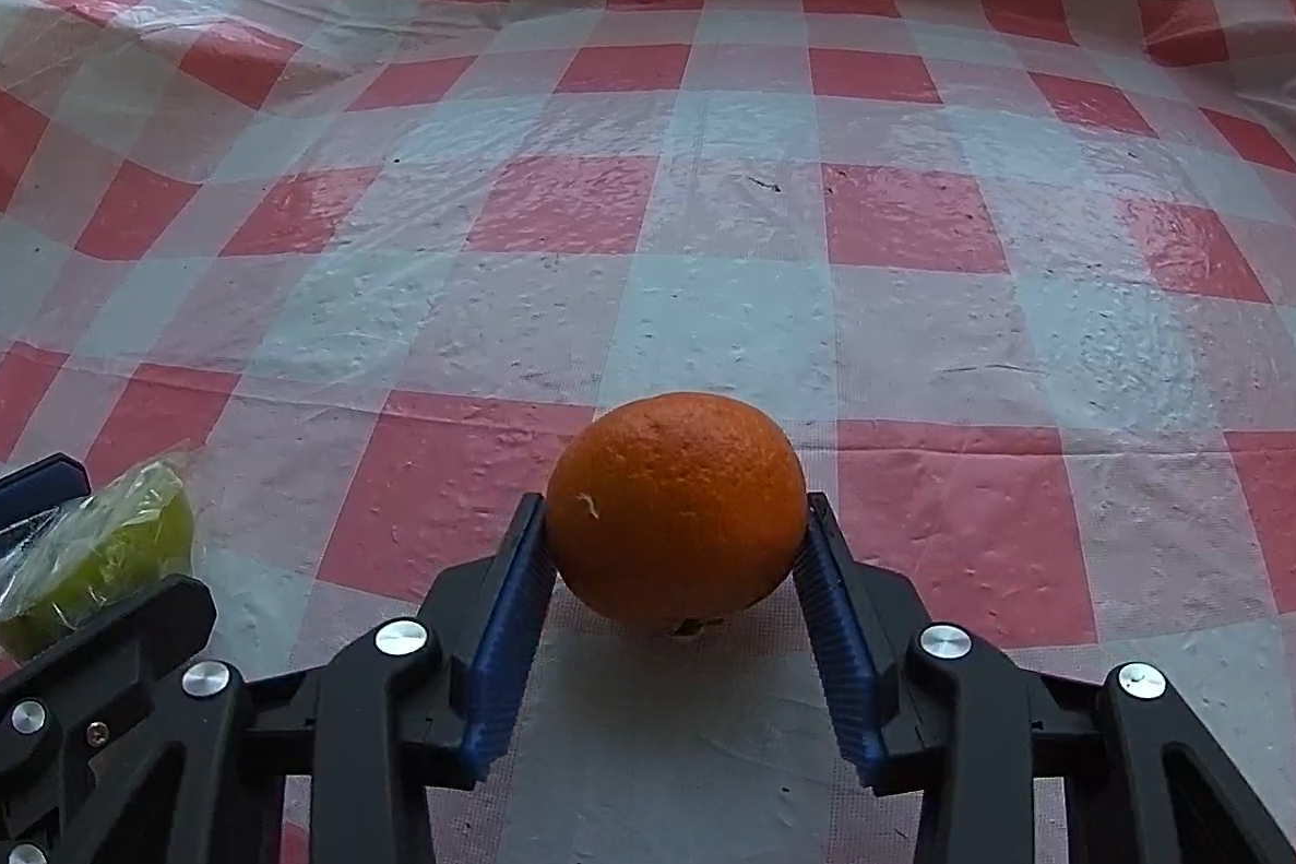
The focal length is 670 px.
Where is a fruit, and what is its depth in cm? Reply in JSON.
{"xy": [673, 497], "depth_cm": 9.6}
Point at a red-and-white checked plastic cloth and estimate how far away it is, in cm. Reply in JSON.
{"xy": [1097, 181], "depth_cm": 21.8}
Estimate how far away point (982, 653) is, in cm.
7.3
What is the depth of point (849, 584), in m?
0.09
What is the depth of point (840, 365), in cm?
16.5
